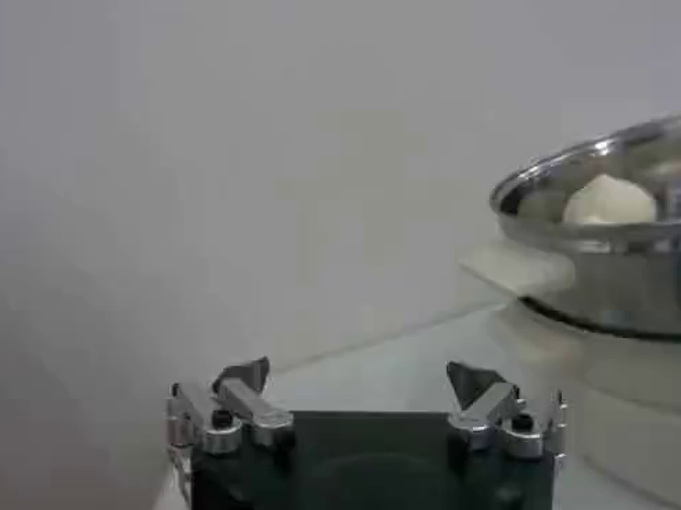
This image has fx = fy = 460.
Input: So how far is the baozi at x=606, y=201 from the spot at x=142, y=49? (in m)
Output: 0.560 metres
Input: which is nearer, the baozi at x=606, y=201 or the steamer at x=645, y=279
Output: the steamer
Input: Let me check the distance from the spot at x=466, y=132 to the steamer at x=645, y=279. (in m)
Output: 0.389 metres
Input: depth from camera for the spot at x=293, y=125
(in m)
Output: 0.604 metres
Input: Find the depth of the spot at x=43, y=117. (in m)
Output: 0.601 metres
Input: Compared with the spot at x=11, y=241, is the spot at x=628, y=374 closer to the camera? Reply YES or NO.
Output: YES
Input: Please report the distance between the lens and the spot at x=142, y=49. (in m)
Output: 0.577 metres
